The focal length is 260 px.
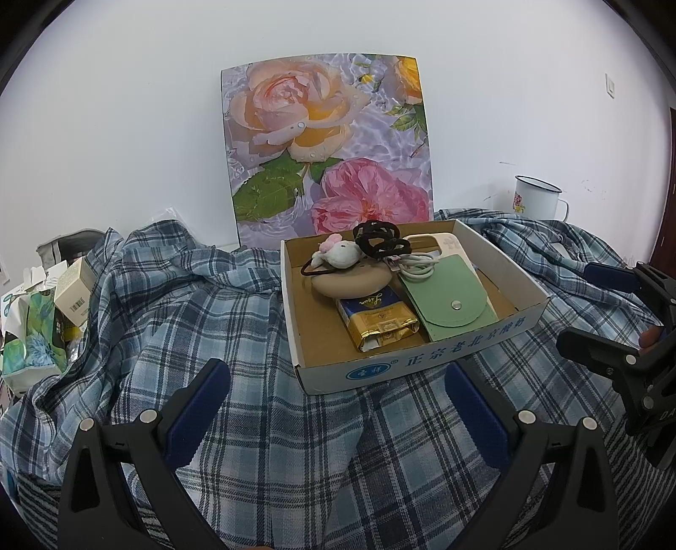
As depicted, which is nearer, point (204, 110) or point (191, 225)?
point (204, 110)

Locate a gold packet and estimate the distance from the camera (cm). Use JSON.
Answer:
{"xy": [378, 321], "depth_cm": 21.3}

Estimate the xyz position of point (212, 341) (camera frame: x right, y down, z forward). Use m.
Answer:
(-0.121, 0.054, 0.226)

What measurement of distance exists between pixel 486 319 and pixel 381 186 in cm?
23.8

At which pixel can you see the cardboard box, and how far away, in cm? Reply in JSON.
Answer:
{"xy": [426, 359], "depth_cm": 17.8}

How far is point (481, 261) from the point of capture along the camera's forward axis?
28.9cm

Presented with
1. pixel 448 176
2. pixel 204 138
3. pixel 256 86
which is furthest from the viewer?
pixel 448 176

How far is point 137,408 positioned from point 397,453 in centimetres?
21.2

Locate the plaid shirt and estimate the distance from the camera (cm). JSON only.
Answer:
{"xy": [236, 321], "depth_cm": 24.8}

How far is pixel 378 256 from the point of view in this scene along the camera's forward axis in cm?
22.8

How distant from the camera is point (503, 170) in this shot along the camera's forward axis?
448 mm

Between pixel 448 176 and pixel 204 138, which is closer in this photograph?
pixel 204 138

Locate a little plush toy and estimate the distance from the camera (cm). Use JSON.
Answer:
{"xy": [340, 254], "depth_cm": 23.1}

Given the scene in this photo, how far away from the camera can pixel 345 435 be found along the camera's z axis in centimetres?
14.5

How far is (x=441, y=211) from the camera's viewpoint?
1.304 ft

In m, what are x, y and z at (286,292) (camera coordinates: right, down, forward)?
(-0.043, 0.006, 0.214)

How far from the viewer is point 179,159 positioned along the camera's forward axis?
1.046 ft

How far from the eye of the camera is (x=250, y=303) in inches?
10.62

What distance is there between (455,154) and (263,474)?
21.31 inches

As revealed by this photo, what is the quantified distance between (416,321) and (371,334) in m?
0.04

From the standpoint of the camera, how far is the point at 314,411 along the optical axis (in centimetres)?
17.0

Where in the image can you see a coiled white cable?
[416,268]
